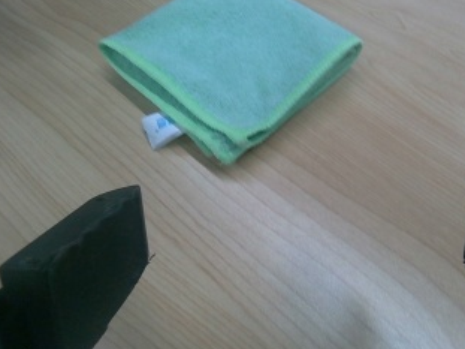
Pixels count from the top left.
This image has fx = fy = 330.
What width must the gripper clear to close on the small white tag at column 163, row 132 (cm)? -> I'd estimate 1.8 cm.
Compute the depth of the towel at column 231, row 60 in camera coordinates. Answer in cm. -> The camera is 19.9 cm from the towel at column 231, row 60.
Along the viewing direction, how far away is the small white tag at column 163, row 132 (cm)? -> It's about 18.6 cm away.
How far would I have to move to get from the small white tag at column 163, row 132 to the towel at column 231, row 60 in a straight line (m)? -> Approximately 0.060 m.
